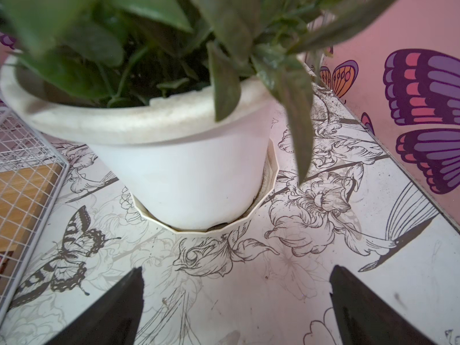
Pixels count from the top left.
Input: Please estimate how far the round white plant pot at (189, 162) lies ahead of the gripper tips along its pointing axis. Answer in a sentence.
Output: The approach depth from the fingertips to the round white plant pot at (189, 162) is about 2.7 centimetres.
Input: quick one: wrist camera frame, up or down for the fingers to point at the round white plant pot at (189, 162)
Answer in a sentence.
Output: Aiming the end effector at the round white plant pot at (189, 162) requires, in the camera image, a move up.
Input: what sideways move puts the gripper in line with the round white plant pot at (189, 162)? Answer in a sentence.
Output: The left/right gap between the gripper fingers and the round white plant pot at (189, 162) measures 2.5 centimetres to the left.
